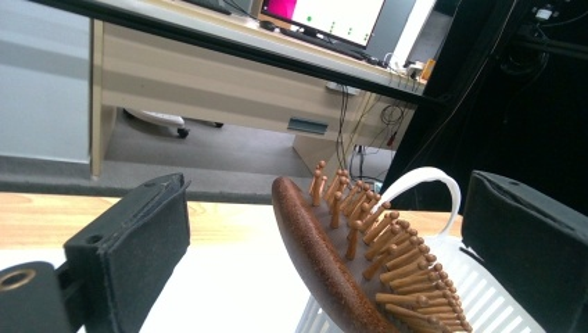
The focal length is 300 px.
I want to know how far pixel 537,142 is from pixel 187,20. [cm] 140.3 cm
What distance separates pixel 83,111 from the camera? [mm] 1093 mm
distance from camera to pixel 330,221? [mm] 107 mm
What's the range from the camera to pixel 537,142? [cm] 118.6 cm
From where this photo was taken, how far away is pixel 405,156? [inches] 55.7 in
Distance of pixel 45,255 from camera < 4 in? nope
